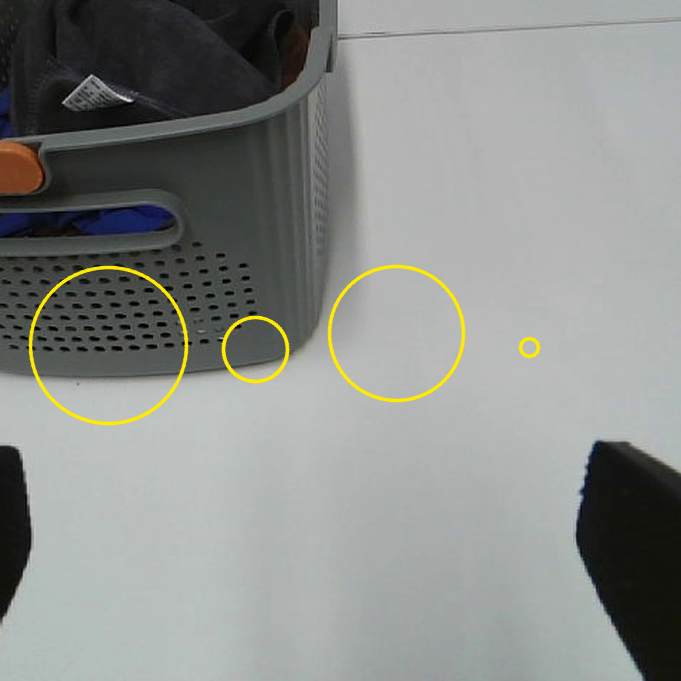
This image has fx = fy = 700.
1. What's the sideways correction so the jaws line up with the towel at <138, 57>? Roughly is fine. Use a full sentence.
In the left-right direction, the towel at <138, 57> is displaced from the claw by 4 inches to the left.
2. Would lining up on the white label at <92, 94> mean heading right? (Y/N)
N
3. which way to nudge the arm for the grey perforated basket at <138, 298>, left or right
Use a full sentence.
To line up with the grey perforated basket at <138, 298>, the gripper must shift left.
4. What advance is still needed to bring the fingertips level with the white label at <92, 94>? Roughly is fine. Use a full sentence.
The remaining forward travel before the fingers are even with the white label at <92, 94> is 13 inches.
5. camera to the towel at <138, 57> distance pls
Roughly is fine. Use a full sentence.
The towel at <138, 57> appears at a camera distance of 19 inches.
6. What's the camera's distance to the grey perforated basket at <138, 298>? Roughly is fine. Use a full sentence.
The z-distance from the camera to the grey perforated basket at <138, 298> is 15 inches.
